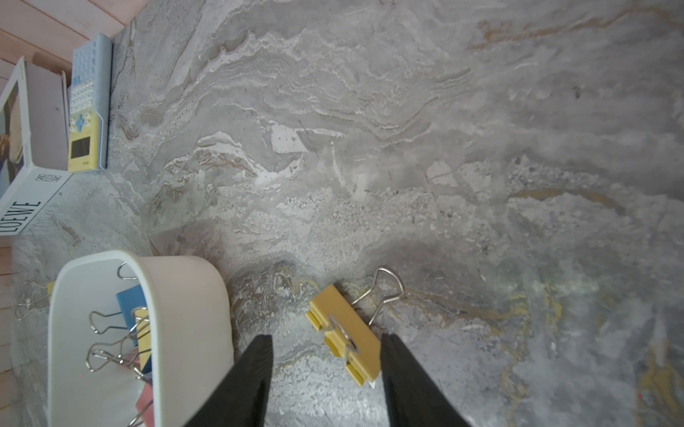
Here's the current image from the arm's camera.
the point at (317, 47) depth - 7in.
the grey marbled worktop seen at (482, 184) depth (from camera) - 5in.
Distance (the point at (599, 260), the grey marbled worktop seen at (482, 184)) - 2in.
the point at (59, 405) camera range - 8in.
